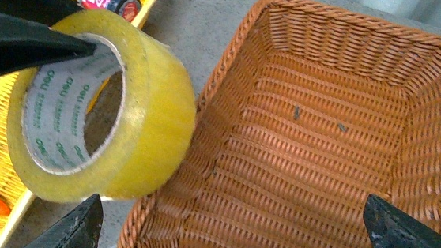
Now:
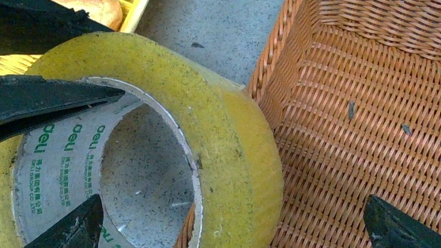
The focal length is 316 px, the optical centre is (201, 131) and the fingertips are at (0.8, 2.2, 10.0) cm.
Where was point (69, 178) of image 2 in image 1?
[61, 115]
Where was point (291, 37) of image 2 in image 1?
[243, 54]
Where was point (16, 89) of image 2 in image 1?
[34, 28]
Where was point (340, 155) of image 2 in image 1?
[286, 147]
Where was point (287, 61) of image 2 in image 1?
[241, 71]
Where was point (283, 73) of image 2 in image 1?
[238, 81]
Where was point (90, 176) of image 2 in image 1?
[76, 121]
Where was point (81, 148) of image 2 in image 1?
[71, 97]
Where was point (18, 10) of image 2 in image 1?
out of view
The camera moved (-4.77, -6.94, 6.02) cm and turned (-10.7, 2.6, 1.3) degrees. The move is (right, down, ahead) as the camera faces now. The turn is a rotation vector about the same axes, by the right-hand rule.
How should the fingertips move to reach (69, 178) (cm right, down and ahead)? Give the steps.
Same point in image 1: (61, 115)
Lens distortion: small
Corrected for the turn = (61, 115) rotated by (10.7, -2.6, -1.3) degrees = (38, 57)
Parallax in y = 57 - 178 = -121 px
Pixels from centre = 57 - 131 = -74 px
Depth = (focal length * move down - pixels from centre * move ahead) / parallax = (316 * (-6.94) - (-74) * 6.02) / (-121) = (-2193.04 - (-445.48)) / (-121) = -1747.56 / (-121) = 14.4 cm
Right of the camera = (x - centre x) * depth / focal length = (69 - 201) * 14.4 / 316 = -6.0 cm
Down from the camera = (y - centre y) * depth / focal length = (178 - 131) * 14.4 / 316 = 2.1 cm
From the fingertips = (right, down, depth) - fingertips = (-6.0, 2.1, 14.4) - (0.8, 2.2, 10.0) = (-6.8, -0.1, 4.4) cm
If I closed now, would that point be between the fingertips? no
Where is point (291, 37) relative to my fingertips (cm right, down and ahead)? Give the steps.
Same point in image 1: (243, 54)
Lens distortion: small
Corrected for the turn = (243, 54) rotated by (10.7, -2.6, -1.3) degrees = (228, -13)
Parallax in x = 228 - 291 = -63 px
Pixels from centre = 228 - 201 = 27 px
Depth = (focal length * move right - pixels from centre * move ahead) / parallax = (316 * (-4.77) - 27 * 6.02) / (-63) = (-1507.32 - 162.54) / (-63) = -1669.86 / (-63) = 26.5 cm
Right of the camera = (x - centre x) * depth / focal length = (291 - 201) * 26.5 / 316 = 7.5 cm
Down from the camera = (y - centre y) * depth / focal length = (37 - 131) * 26.5 / 316 = -7.9 cm
From the fingertips = (right, down, depth) - fingertips = (7.5, -7.9, 26.5) - (0.8, 2.2, 10.0) = (6.7, -10.1, 16.5) cm
If I closed now, would that point be between the fingertips? no
